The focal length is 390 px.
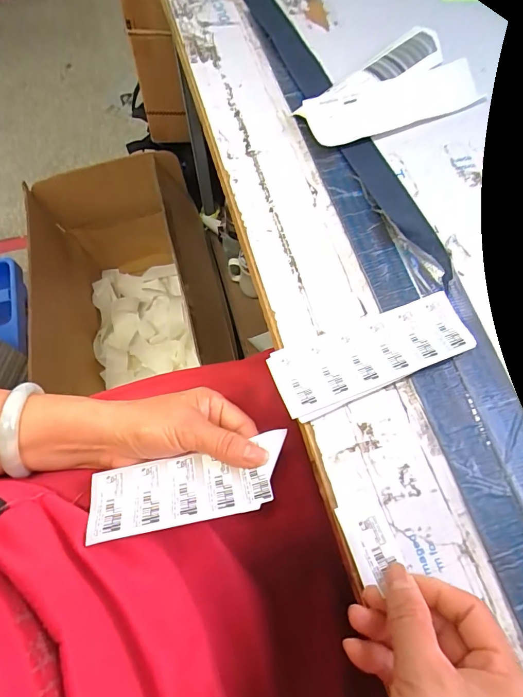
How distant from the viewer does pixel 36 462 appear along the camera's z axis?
0.291m

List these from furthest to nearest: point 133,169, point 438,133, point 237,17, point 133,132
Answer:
point 133,132
point 133,169
point 237,17
point 438,133

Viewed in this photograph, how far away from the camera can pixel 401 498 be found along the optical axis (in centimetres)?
28.2

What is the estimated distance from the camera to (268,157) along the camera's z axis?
0.404m

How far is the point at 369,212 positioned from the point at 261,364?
17.8 cm

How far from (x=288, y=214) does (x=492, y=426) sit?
25.0cm

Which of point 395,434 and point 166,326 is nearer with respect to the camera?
point 395,434

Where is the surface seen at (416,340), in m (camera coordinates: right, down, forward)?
(0.123, -0.007, 0.313)

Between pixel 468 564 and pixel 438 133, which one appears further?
pixel 438 133

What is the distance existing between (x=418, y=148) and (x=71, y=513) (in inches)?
17.95

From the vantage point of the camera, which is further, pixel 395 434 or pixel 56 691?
pixel 395 434

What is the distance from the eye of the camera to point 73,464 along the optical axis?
11.81 inches

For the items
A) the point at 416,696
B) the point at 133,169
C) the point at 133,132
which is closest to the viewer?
the point at 416,696

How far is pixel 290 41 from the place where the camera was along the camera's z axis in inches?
18.33

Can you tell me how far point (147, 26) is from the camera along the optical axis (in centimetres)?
74.5

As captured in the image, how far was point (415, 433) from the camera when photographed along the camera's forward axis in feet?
0.983

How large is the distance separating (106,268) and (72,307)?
0.187 m

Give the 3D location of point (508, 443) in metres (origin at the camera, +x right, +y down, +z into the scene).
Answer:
(0.185, 0.071, 0.294)

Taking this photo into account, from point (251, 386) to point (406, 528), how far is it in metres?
0.182

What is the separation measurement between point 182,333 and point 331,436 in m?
0.801

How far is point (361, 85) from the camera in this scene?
1.379 feet

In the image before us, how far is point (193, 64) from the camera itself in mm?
454

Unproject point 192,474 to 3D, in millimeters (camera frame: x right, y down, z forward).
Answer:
(-50, 91, 286)
